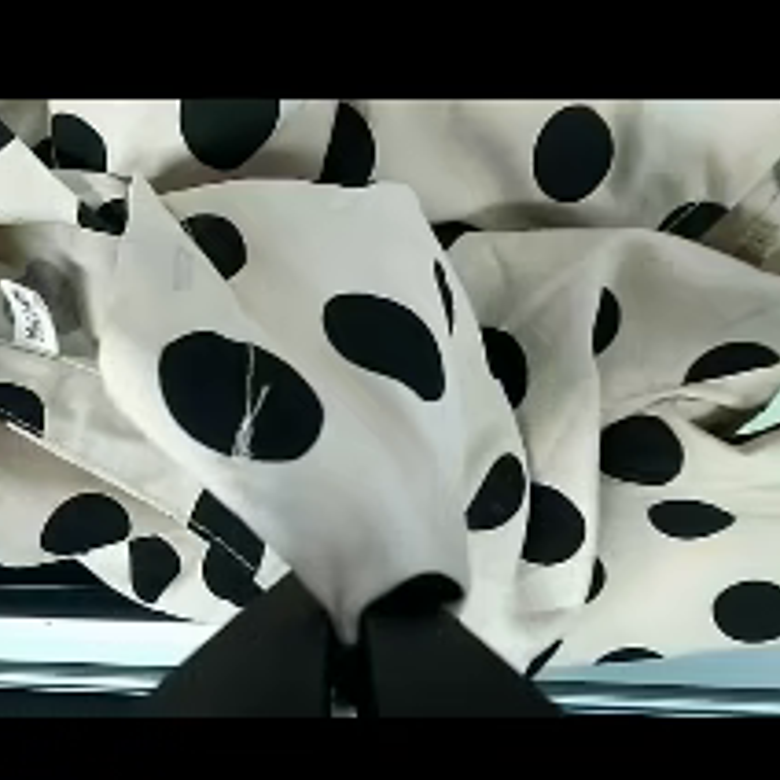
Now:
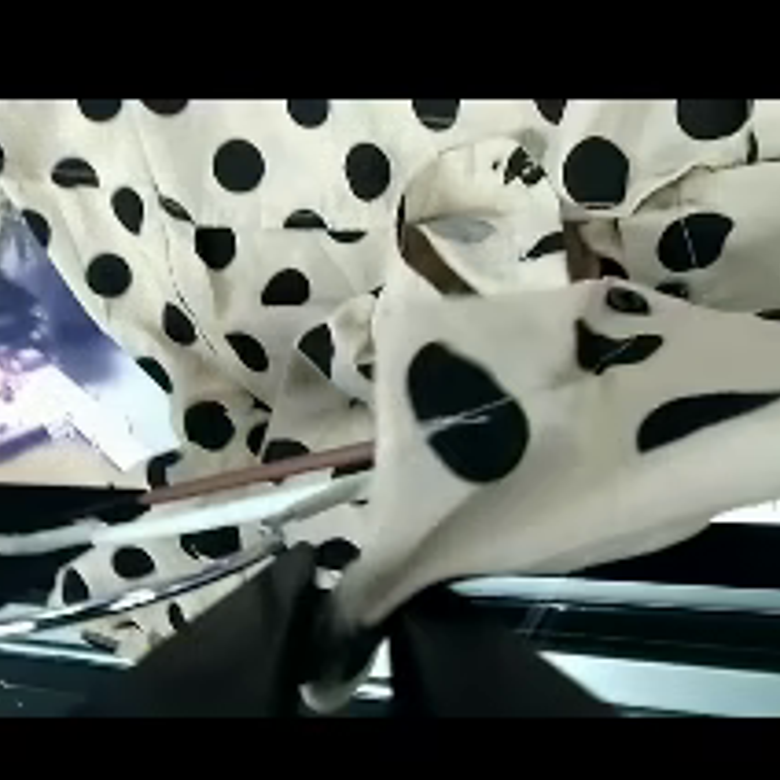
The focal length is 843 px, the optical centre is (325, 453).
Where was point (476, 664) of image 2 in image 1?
on the gripper
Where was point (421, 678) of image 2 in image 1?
on the gripper
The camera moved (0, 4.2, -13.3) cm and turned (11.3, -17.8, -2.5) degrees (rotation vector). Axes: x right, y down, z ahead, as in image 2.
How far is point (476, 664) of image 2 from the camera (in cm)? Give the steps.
Match in image 1: it moves with the camera, so can't triangulate
Depth ≈ 13.6 cm
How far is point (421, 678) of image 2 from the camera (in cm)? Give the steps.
Match in image 1: it moves with the camera, so can't triangulate
Depth ≈ 15.0 cm
